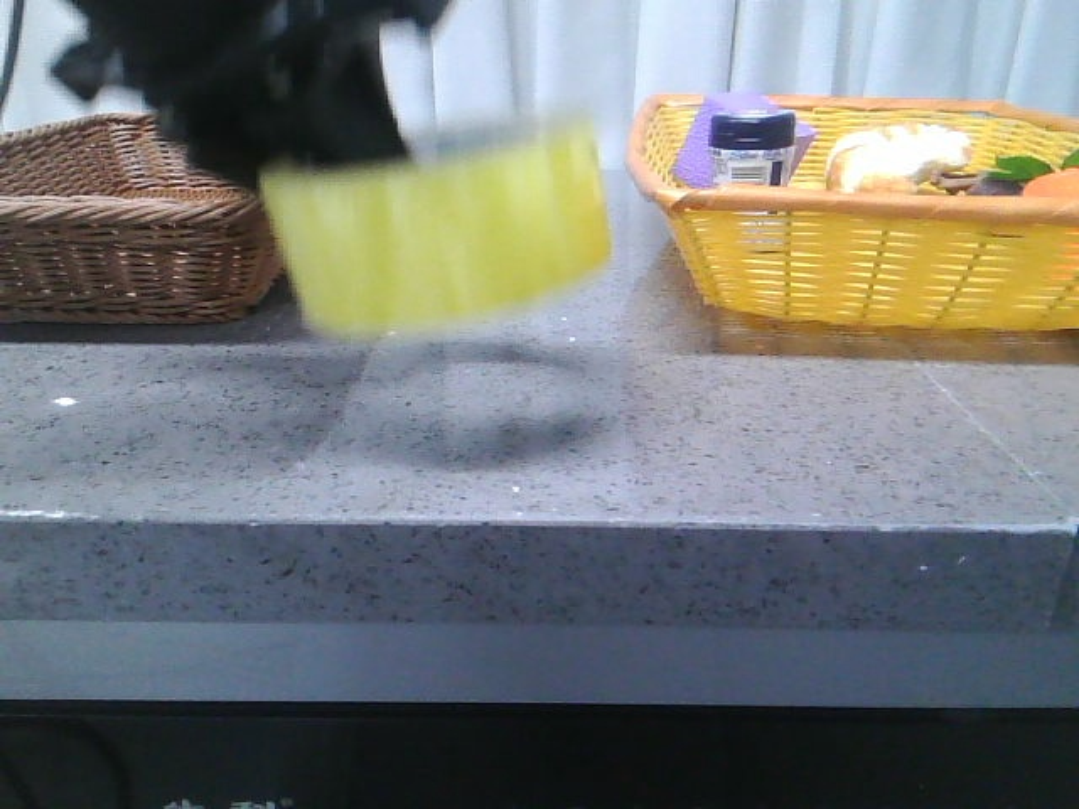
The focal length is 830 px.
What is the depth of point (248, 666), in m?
0.298
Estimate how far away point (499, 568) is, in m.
0.257
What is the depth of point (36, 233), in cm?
35.7
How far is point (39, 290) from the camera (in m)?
0.389
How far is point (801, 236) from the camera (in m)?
0.341
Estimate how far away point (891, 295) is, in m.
0.357
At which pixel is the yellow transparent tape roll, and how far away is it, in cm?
(407, 245), 23.2 cm
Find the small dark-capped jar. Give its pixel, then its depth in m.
(754, 149), 0.470 m
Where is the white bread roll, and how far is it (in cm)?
(887, 159), 58.1 cm
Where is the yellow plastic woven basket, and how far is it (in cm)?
(816, 253), 34.7 cm
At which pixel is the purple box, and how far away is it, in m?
(693, 169), 0.580 m
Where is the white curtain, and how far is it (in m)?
(467, 64), 0.794 m
